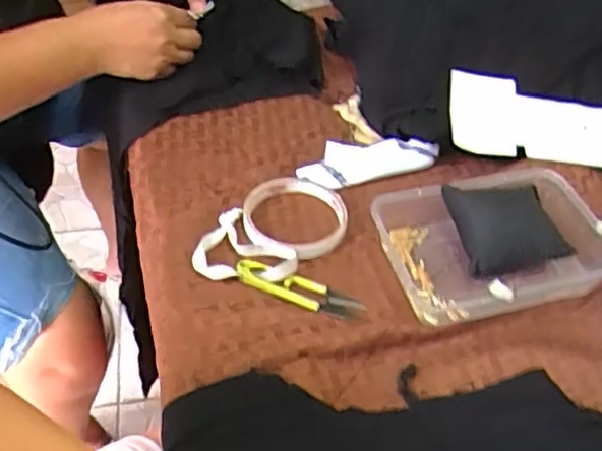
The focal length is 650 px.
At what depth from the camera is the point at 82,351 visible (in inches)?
29.72

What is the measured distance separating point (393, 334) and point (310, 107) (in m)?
0.28

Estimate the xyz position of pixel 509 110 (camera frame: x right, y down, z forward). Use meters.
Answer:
(0.194, -0.107, 0.599)

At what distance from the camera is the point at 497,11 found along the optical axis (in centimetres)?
64.5

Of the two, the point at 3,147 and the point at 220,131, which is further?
the point at 3,147

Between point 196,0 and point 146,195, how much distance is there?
0.27m

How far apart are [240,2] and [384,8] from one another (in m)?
0.18

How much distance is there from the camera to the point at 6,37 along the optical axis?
58.0cm

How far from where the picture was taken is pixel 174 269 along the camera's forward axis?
0.49 m

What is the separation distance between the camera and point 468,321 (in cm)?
49.1

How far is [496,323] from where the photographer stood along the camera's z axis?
1.623 ft

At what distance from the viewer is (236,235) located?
0.53 meters

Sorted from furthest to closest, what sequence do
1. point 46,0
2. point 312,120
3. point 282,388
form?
point 46,0 > point 312,120 > point 282,388

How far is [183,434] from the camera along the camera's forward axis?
0.42 m

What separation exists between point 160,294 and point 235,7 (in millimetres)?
416

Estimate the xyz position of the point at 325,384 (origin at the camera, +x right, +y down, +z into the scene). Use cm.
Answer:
(1.7, 11.0, 45.2)

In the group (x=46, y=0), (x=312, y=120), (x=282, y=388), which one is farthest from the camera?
(x=46, y=0)

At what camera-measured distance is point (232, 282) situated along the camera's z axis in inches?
19.48

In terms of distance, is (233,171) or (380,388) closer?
(380,388)

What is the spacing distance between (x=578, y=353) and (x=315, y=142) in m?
0.29

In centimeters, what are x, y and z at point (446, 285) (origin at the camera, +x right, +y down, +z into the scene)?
(11.4, 4.7, 50.8)

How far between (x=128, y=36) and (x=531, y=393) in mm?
482
